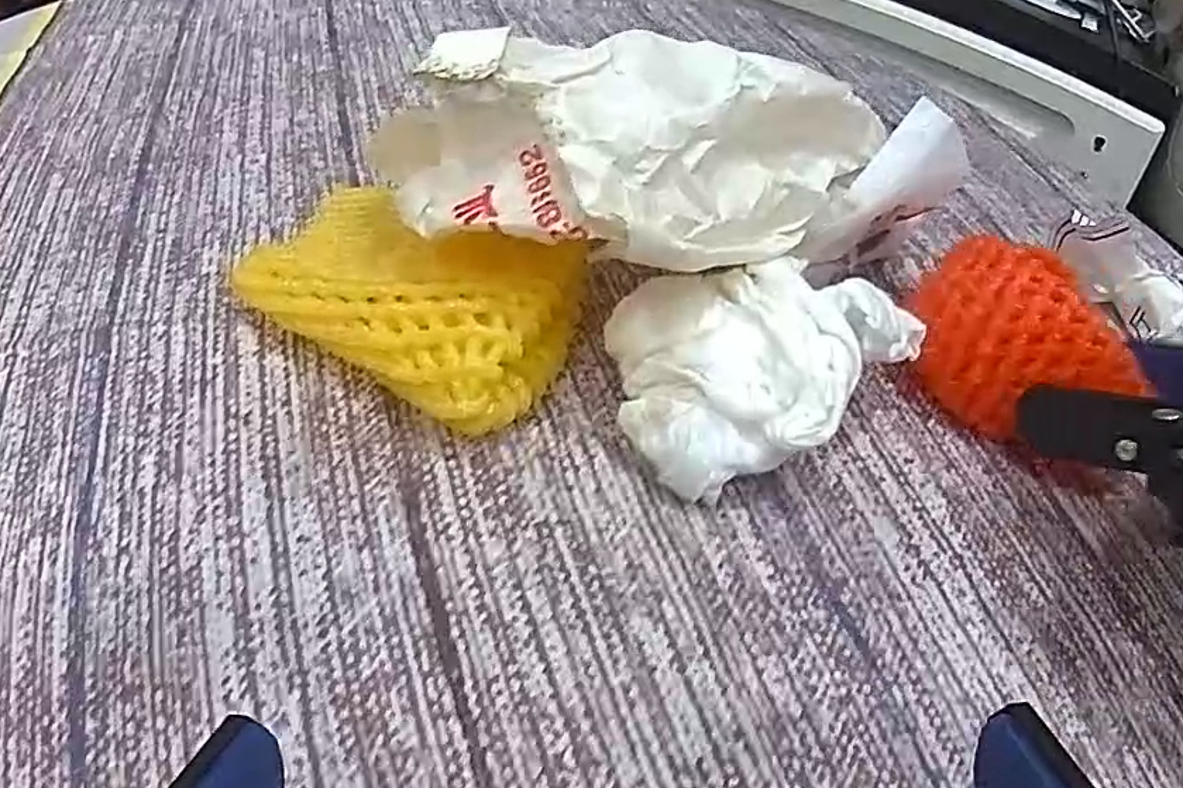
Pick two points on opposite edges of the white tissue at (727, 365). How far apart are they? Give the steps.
Real size ≈ 6.9 cm
Opposite edges: (619, 421), (877, 290)
Size in the image = sqrt((877 - 619)^2 + (421 - 290)^2) = 289 px
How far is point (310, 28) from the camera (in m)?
0.36
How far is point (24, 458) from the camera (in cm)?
17.2
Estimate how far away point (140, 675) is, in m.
0.14
